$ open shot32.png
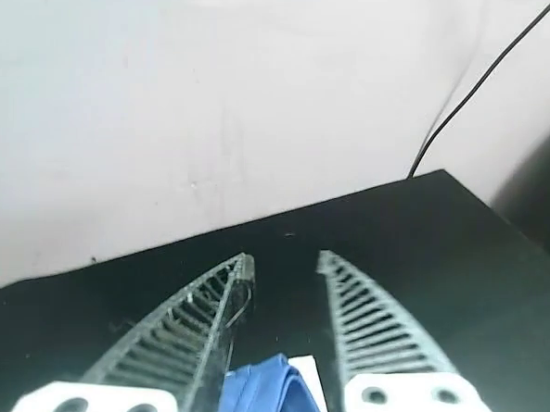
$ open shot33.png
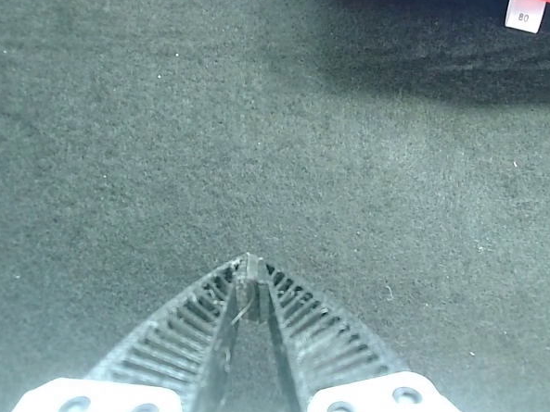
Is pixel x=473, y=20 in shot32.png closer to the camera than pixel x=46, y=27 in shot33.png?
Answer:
nope
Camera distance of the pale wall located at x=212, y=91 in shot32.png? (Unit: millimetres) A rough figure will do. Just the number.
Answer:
298
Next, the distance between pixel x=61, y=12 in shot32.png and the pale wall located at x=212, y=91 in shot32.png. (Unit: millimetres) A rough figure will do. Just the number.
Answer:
102
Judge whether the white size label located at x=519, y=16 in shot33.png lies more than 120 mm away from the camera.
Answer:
yep
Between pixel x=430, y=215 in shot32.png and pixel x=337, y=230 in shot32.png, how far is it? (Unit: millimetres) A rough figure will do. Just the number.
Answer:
91
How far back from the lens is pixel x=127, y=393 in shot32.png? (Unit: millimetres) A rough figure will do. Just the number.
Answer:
75
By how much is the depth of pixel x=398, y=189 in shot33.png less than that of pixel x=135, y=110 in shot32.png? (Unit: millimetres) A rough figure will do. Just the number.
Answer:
129
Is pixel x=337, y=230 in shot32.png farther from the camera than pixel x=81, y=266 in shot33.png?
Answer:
yep
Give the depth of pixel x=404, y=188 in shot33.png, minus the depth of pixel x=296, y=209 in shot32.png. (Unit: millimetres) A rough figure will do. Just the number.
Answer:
-231
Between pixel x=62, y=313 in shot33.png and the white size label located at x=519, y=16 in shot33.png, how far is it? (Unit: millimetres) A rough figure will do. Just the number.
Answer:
213
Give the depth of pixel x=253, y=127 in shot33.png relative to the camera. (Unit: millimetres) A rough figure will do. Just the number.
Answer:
164
